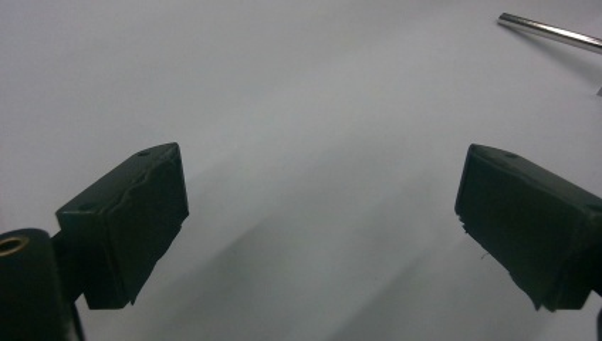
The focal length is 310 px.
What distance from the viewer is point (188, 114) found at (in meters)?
0.144

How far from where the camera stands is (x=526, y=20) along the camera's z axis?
170 millimetres

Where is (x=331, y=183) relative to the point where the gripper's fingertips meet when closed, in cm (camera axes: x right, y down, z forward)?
(0.2, -0.1, 0.9)

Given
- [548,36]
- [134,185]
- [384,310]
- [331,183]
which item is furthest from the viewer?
[548,36]

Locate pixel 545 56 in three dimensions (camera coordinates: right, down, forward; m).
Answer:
(0.128, -0.059, 0.159)

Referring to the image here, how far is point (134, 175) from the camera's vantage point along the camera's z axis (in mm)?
72

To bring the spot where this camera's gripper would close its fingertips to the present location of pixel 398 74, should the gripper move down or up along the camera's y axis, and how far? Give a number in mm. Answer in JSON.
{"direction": "up", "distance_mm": 55}

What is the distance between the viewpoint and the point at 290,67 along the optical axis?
160 mm

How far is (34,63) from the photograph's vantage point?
0.168 metres

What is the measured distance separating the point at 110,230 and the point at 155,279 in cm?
5.0

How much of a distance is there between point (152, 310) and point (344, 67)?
13.5cm

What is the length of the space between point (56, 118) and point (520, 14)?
257mm

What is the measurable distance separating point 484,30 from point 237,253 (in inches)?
7.00

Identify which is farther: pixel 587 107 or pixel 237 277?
pixel 587 107

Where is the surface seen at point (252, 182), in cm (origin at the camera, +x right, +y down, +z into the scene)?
(-1.9, 0.5, 12.2)

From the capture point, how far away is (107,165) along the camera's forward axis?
5.10 inches

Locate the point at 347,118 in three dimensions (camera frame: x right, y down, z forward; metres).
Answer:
(0.022, -0.023, 0.140)

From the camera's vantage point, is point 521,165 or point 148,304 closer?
point 521,165

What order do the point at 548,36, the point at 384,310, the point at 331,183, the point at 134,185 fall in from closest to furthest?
the point at 134,185 < the point at 384,310 < the point at 331,183 < the point at 548,36

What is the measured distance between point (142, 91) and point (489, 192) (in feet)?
0.508

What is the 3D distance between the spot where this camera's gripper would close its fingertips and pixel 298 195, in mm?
13

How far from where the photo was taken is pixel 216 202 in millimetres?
118

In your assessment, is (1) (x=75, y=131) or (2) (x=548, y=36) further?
(2) (x=548, y=36)

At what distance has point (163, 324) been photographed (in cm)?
9.4

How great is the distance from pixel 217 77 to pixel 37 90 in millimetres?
93

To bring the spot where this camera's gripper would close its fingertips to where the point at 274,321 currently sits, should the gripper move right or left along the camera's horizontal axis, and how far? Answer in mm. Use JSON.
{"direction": "left", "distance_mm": 18}

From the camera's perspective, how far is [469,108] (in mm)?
141
